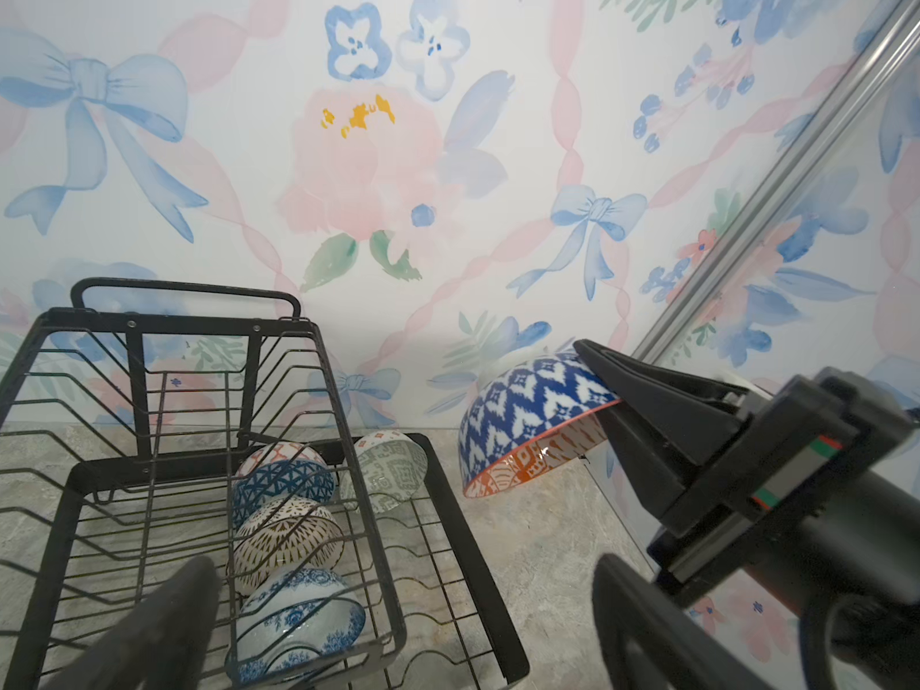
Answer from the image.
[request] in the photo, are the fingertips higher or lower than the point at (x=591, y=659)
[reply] higher
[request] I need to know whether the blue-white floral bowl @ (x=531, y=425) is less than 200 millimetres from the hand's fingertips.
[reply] yes
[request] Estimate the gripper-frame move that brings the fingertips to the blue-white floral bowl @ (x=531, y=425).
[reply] 61 millimetres to the right, 22 millimetres down and 87 millimetres forward
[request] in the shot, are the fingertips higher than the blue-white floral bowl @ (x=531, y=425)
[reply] no
